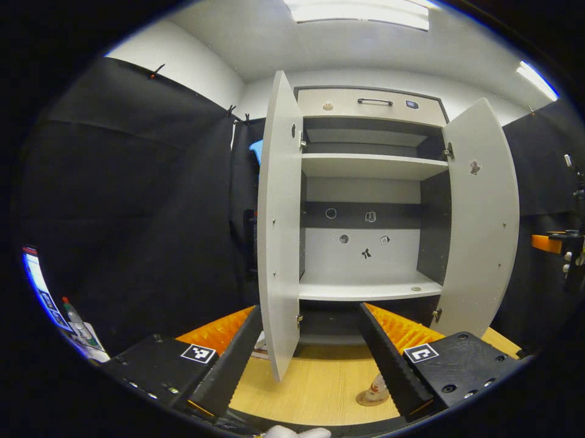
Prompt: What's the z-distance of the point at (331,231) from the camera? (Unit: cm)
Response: 74.2 centimetres.

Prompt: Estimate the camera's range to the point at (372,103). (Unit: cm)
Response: 46.4 centimetres.

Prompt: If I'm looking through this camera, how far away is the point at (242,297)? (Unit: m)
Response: 1.119 metres.

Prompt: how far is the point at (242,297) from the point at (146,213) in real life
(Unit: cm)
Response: 81.2 centimetres.

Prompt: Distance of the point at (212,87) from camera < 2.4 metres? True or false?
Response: True.

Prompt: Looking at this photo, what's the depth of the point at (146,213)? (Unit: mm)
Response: 627 millimetres.

